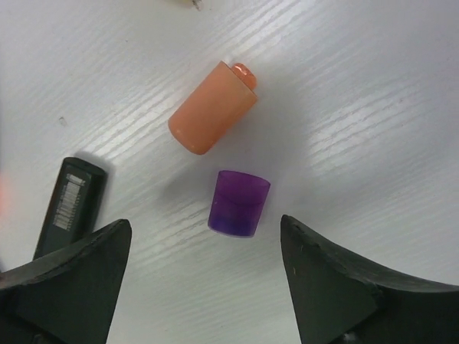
jaw tip to the purple cap distance = 0.9 in
